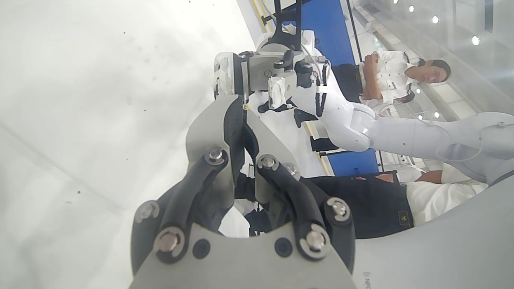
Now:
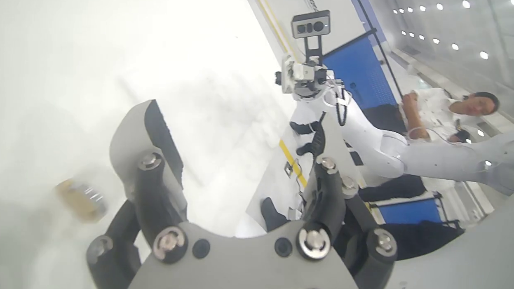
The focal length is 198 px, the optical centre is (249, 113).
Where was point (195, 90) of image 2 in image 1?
[104, 55]
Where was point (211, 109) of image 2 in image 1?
[138, 85]
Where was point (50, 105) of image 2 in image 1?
out of view
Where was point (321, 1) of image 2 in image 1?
out of view
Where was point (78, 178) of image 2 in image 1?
out of view
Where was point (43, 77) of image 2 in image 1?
out of view
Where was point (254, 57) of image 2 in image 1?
[209, 2]
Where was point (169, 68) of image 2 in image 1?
[46, 18]
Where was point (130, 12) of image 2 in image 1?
out of view
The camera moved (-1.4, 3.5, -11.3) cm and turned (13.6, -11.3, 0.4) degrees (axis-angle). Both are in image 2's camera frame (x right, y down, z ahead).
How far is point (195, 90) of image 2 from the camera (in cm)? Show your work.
Same point in image 1: (104, 55)
Lens distortion: too large to triangulate
Depth by eye ≈ 35.7 cm
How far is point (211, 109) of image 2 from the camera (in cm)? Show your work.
Same point in image 1: (138, 85)
Lens distortion: small
Corrected for the turn = (138, 85) rotated by (-13.6, 11.3, -0.4) degrees = (185, 133)
Parallax in x = 185 - 211 = -26 px
Pixels from centre = 185 - 249 = -64 px
Depth = (focal length · move right - pixels from centre · move ahead) / parallax = (198 · (-1.4) - (-64) · (-11.3)) / (-26) = (-277.2 - 723.2) / (-26) = -1000.4 / (-26) = 38.5 cm
